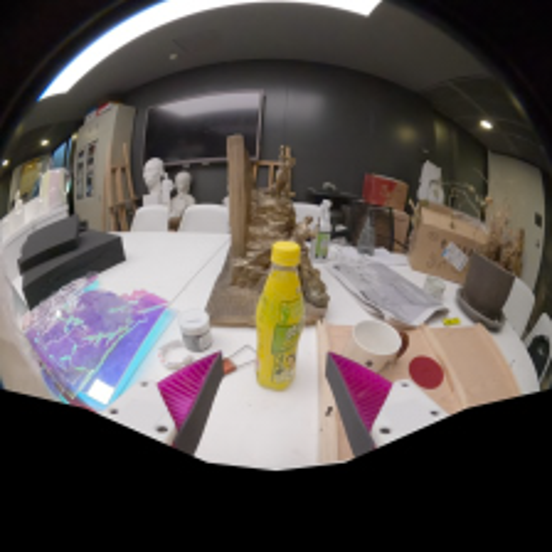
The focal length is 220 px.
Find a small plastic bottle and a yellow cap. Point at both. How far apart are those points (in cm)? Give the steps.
Small plastic bottle: pixel (279, 306), depth ~ 24.0 cm
Yellow cap: pixel (287, 255), depth ~ 22.2 cm
Offset across the image ~ 5.7 cm
Depth offset = 24.0 - 22.2 = 1.8 cm
Distance = sqrt(offset across the image**2 + depth offset**2) = sqrt(5.7**2 + 1.8**2) = 6.0 cm
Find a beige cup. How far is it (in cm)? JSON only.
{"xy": [373, 343], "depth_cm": 33.4}
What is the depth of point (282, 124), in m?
1.964
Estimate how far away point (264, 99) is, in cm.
182.5
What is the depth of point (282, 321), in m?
0.244
